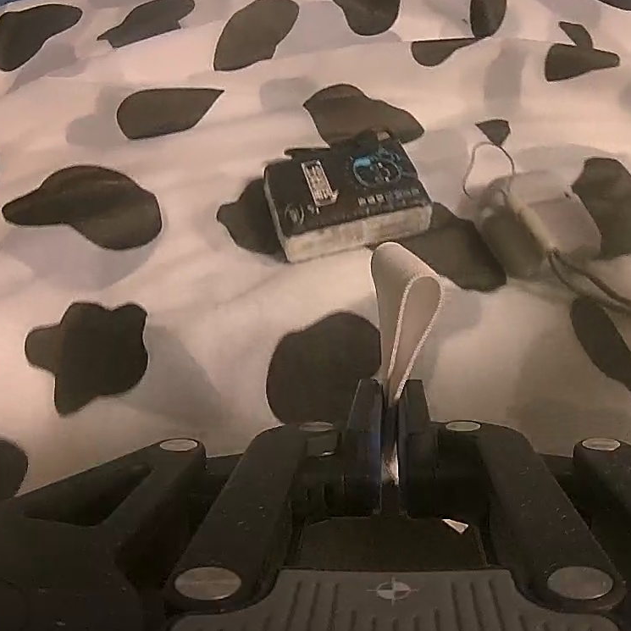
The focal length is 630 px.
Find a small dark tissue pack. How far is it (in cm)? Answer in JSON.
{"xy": [346, 204], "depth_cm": 29.1}
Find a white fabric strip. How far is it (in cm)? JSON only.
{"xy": [411, 310], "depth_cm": 13.1}
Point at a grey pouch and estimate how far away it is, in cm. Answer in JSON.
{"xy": [537, 216], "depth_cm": 29.8}
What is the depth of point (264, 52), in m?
0.383
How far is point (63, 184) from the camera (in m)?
0.290
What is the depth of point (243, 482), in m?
0.082
